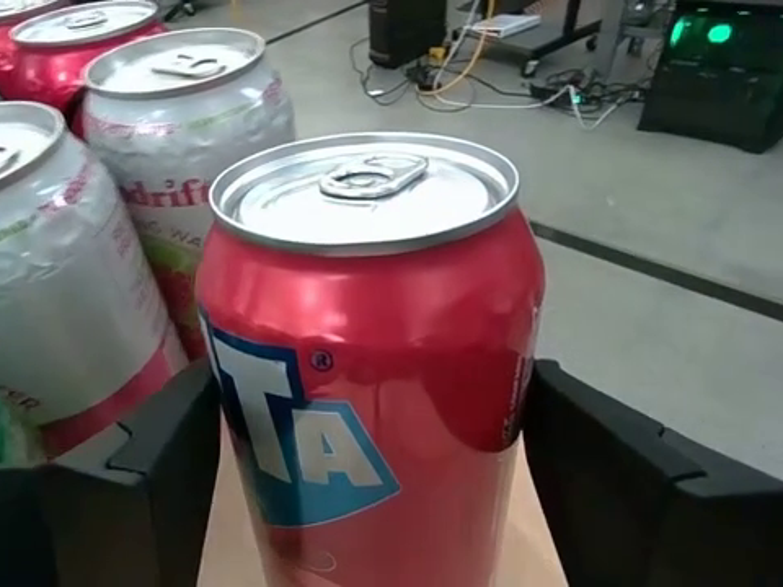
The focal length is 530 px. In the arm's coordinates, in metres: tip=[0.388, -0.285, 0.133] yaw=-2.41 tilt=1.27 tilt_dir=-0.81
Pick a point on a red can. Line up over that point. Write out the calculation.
Red can: pixel (369, 353)
Spot straight below the gripper: (377, 386)
Gap right in the picture: about -0.002 m
Gap up in the picture: about -0.019 m (as if seen from straight overhead; perspective puts the point's pixel above the landing spot)
Picture right, in the arm's axes = (cos(yaw), sin(yaw)) = (cos(-2.41), sin(-2.41)) = (-0.744, -0.668)
Picture up, in the arm's axes = (-sin(yaw), cos(yaw)) = (0.668, -0.744)
Move = gap right * picture right + gap up * picture up = -0.002 * (-0.744, -0.668) + (-0.019) * (0.668, -0.744) = (-0.011, 0.015) m
Target = tip + move = (0.388, -0.285) + (-0.011, 0.015) = (0.377, -0.270) m
Length of the move = sqrt((-0.011)^2 + 0.015^2) = 0.019 m
Lined up before moving (within 0.02 m)? 0.019 < 0.02, so yes
